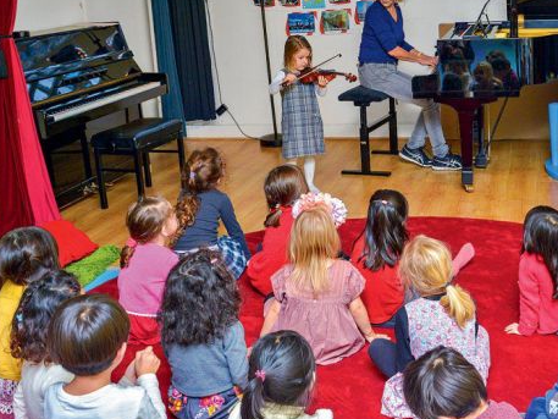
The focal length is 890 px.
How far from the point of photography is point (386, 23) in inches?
235

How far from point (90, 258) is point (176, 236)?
102 centimetres

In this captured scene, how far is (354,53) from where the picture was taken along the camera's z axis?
7.23m

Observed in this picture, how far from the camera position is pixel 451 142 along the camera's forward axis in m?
7.02

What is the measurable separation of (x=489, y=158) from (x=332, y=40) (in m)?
1.72

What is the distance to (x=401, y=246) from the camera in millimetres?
3610

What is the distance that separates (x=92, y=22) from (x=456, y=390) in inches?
206

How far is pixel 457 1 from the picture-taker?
22.4 ft

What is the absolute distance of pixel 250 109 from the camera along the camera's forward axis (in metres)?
7.77

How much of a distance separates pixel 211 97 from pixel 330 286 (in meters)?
4.60

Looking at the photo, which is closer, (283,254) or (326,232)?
(326,232)

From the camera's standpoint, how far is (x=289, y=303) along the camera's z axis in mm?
3446

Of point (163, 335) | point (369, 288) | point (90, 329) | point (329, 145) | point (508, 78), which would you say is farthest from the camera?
point (329, 145)

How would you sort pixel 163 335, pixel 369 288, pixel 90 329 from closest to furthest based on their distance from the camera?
pixel 90 329, pixel 163 335, pixel 369 288

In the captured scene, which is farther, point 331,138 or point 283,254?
point 331,138

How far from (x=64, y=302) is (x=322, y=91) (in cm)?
320

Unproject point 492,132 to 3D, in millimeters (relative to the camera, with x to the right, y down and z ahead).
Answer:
(1625, -585, 6700)

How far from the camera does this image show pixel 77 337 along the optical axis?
2497mm

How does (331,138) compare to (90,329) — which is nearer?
(90,329)

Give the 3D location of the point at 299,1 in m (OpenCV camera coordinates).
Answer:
(0.17, -1.70, 7.28)

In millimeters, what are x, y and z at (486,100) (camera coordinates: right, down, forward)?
(1288, -675, 5466)

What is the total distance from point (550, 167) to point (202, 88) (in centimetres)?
313

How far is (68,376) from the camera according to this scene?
2.86 metres
